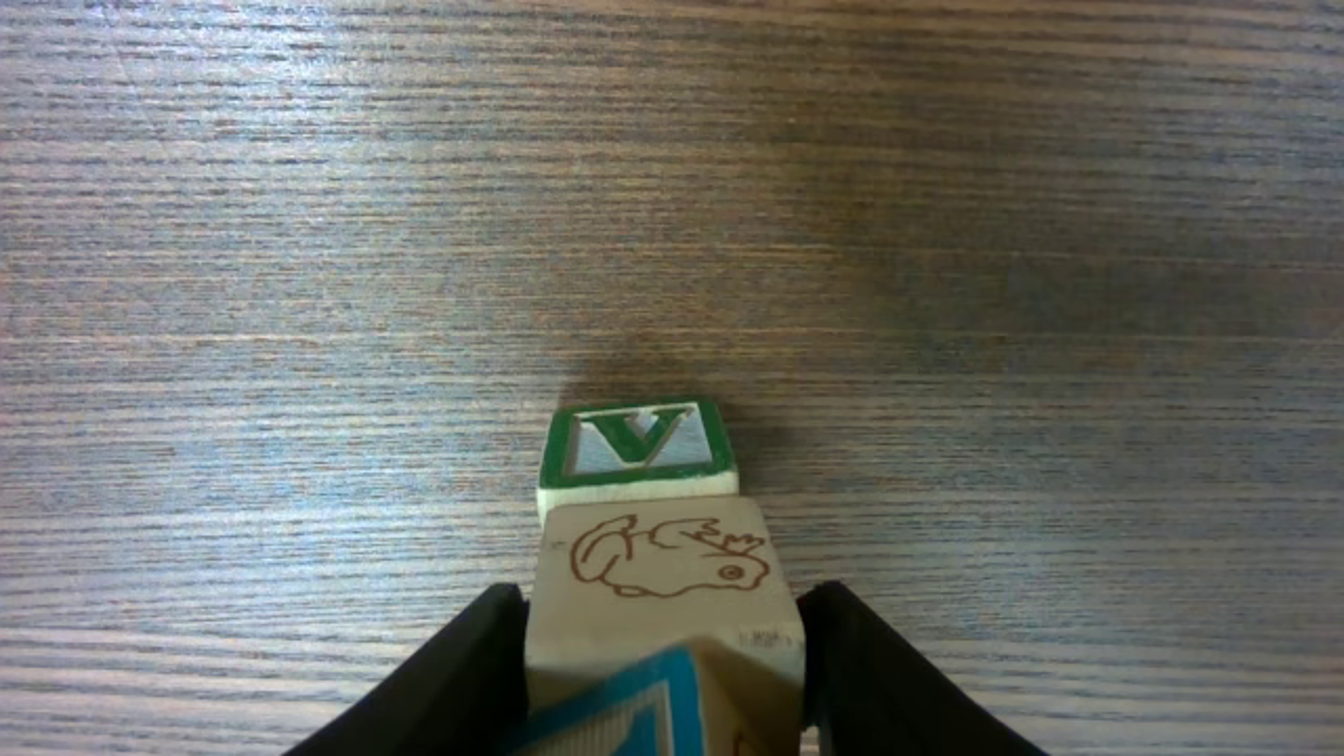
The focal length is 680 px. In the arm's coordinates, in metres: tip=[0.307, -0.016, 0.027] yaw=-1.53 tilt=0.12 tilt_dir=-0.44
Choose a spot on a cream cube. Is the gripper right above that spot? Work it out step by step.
Cream cube: pixel (662, 584)
Going straight down, the gripper lands at: (658, 478)
Gap right in the picture ≈ -0.002 m
Gap up in the picture ≈ 0.012 m (measured parallel to the ground, though from here the point appears below the landing spot)
Picture right, in the arm's axes = (cos(yaw), sin(yaw)) = (cos(-1.53), sin(-1.53)) = (0.041, -0.999)
Picture up, in the arm's axes = (-sin(yaw), cos(yaw)) = (0.999, 0.041)
Move = gap right · picture right + gap up · picture up = -0.002 · (0.041, -0.999) + 0.012 · (0.999, 0.041) = (0.012, 0.002) m
New position = tip + move = (0.307, -0.016) + (0.012, 0.002) = (0.319, -0.014) m
Length of the move = √(0.012² + 0.002²) = 0.012 m
Lined up (within 0.02 m)? 0.012 < 0.02, so yes
